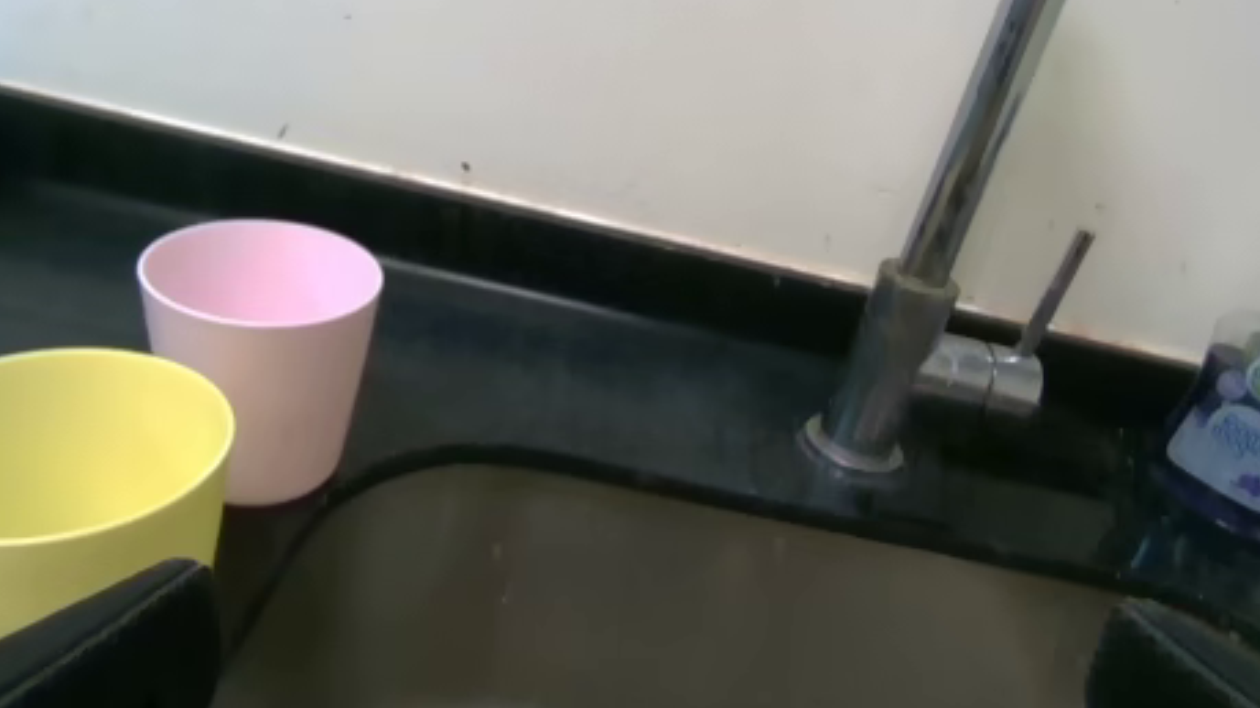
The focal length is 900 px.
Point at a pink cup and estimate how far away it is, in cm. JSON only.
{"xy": [259, 289], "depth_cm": 33.6}
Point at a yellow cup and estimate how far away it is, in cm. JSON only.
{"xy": [34, 473], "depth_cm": 24.8}
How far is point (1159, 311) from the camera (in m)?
0.530
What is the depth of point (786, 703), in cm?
31.8
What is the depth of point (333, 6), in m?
0.466
